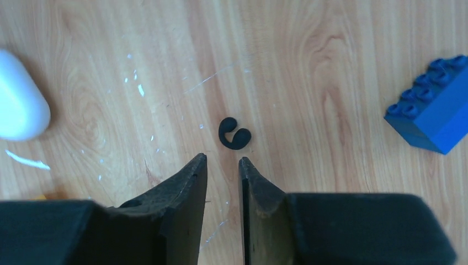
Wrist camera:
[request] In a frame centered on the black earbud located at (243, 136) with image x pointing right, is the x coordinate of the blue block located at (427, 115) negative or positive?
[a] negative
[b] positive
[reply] [b]
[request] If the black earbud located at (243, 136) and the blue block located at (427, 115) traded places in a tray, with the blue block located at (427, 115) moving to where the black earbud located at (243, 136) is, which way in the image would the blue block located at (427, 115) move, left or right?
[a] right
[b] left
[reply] [b]
